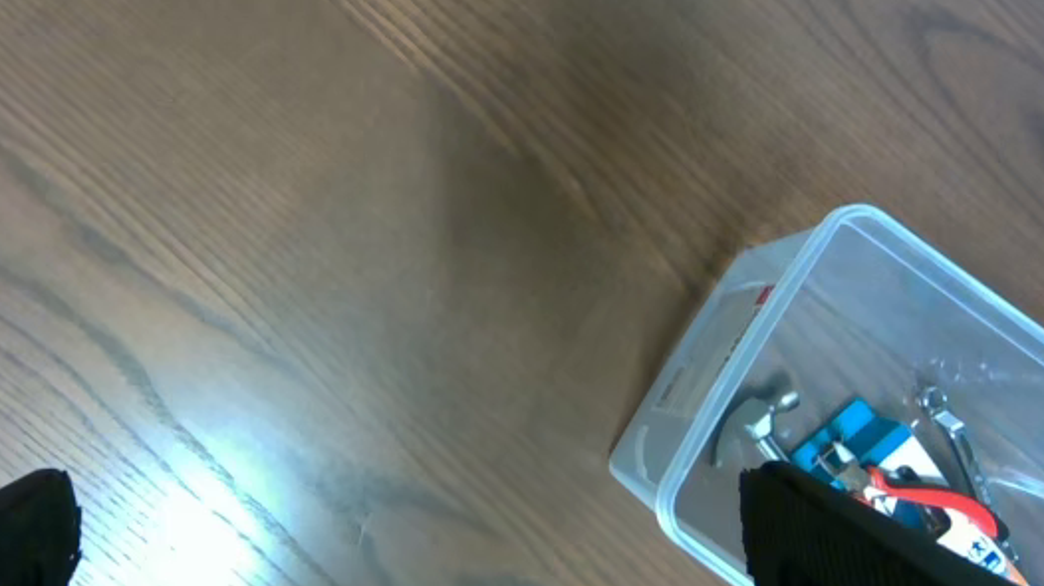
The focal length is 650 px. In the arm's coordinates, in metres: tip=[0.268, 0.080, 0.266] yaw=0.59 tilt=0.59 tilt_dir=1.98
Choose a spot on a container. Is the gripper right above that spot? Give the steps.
Container: pixel (844, 314)
Where the gripper would land: (371, 383)
Gap right in the image ≈ 0.296 m
Gap up in the image ≈ 0.043 m
Image right, in the arm's axes = (cos(yaw), sin(yaw)) = (cos(0.59), sin(0.59)) = (0.831, 0.556)
Image up, in the arm's axes = (-sin(yaw), cos(yaw)) = (-0.556, 0.831)
Move = gap right × image right + gap up × image up = 0.296 × (0.831, 0.556) + 0.043 × (-0.556, 0.831) = (0.222, 0.200) m
New position = tip + move = (0.268, 0.080) + (0.222, 0.200) = (0.490, 0.280) m
Length of the move = √(0.222² + 0.200²) = 0.299 m
Lined up (within 0.02 m)? 0.299 ≥ 0.02, so no
